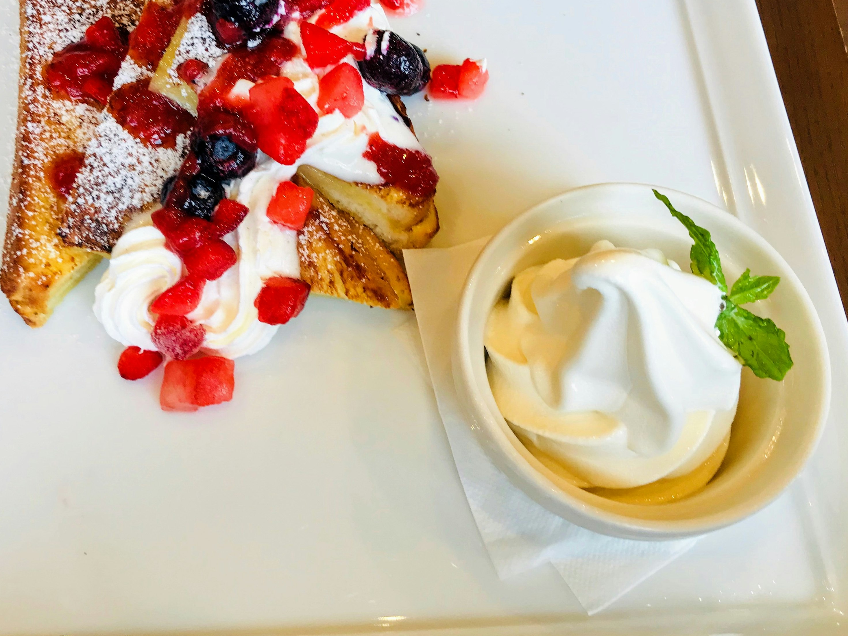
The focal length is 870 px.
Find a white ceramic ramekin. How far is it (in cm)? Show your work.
Pixel: (760, 401)
Edges: (501, 231), (794, 477)
Size in pixels = sqrt((794 - 501)^2 + (477 - 231)^2) = 383 px
Real size: about 8.6 cm
Distance from the camera = focal length * real size / size in pixels = 870 * 8.6 / 383 = 19.5 cm
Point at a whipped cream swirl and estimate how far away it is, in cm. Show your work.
Pixel: (614, 367)
Edges: (503, 301), (725, 438)
Size in pixels = sqrt((725 - 503)^2 + (438 - 301)^2) = 261 px
Real size: about 5.7 cm
Distance from the camera = focal length * real size / size in pixels = 870 * 5.7 / 261 = 19.0 cm
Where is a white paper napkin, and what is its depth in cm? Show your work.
Pixel: (487, 482)
Edges: (404, 252), (600, 608)
Size in pixels = sqrt((600 - 404)^2 + (608 - 252)^2) = 406 px
Real size: about 10.0 cm
Distance from the camera = focal length * real size / size in pixels = 870 * 10.0 / 406 = 21.4 cm
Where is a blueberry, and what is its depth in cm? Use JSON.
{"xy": [242, 2], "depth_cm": 22.6}
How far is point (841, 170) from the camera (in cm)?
27.4
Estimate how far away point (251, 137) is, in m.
0.223
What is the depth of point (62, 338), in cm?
23.7
